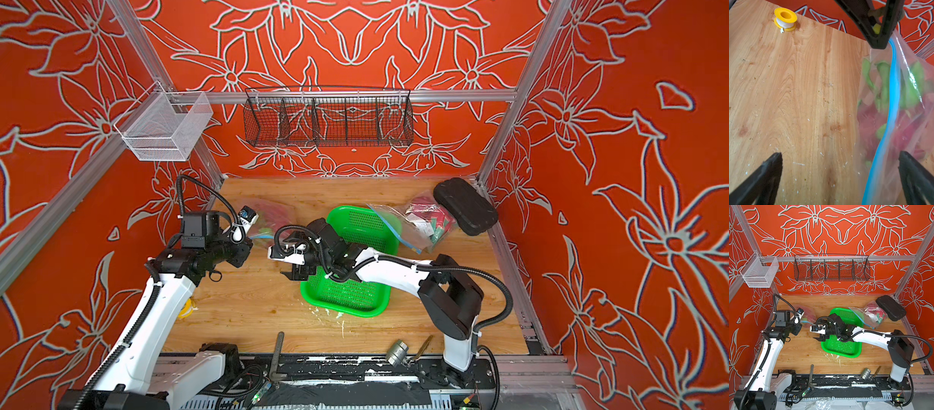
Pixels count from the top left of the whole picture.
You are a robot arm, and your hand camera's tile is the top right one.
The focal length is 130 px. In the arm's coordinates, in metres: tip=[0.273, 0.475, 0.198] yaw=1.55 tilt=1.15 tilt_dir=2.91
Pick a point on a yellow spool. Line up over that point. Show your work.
Yellow spool: pixel (785, 18)
Spot straight below the gripper: (796, 177)
Offset right in the picture ≈ -0.106 m
Offset up in the picture ≈ 0.350 m
Picture right, in the arm's axes = (cos(yaw), sin(yaw)) = (cos(1.55), sin(1.55)) = (0.021, 1.000)
Picture up, in the arm's axes = (-sin(yaw), cos(yaw)) = (-1.000, 0.021)
Move = offset right · picture right + offset up · picture up = -0.106 · (0.021, 1.000) + 0.350 · (-1.000, 0.021) = (-0.352, -0.099) m
Goal = tip + move = (0.273, 0.475) + (-0.352, -0.099) = (-0.079, 0.376) m
Length of the move = √((-0.352)² + (-0.099)²) = 0.366 m
Already lined up (within 0.02 m)? 0.366 ≥ 0.02, so no
